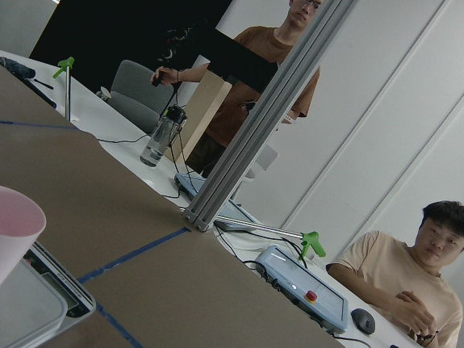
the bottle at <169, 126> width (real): 68 mm
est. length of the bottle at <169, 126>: 239 mm
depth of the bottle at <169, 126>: 1312 mm
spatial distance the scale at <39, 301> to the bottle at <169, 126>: 969 mm
